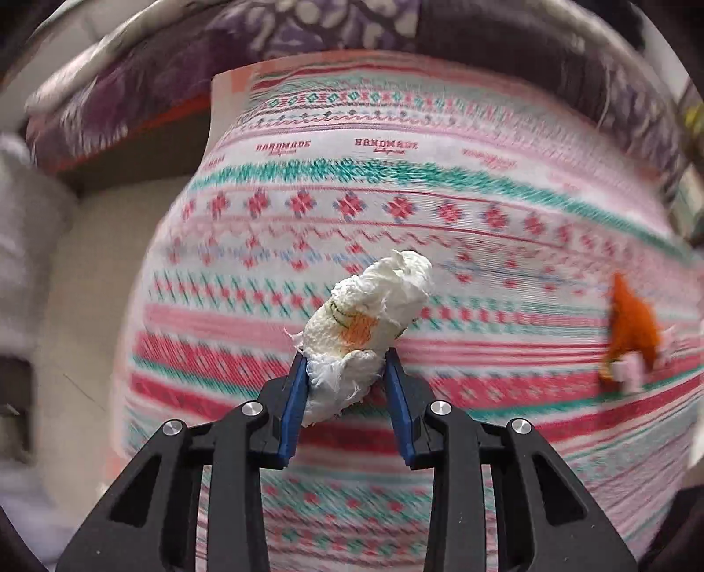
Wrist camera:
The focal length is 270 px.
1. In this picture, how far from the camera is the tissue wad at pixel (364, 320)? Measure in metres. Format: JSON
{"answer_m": 0.108}
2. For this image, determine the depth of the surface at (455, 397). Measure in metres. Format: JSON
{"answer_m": 0.125}
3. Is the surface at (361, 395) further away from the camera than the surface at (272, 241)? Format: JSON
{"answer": false}
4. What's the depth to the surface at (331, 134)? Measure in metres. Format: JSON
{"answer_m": 0.170}
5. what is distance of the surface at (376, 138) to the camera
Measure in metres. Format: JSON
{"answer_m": 0.165}
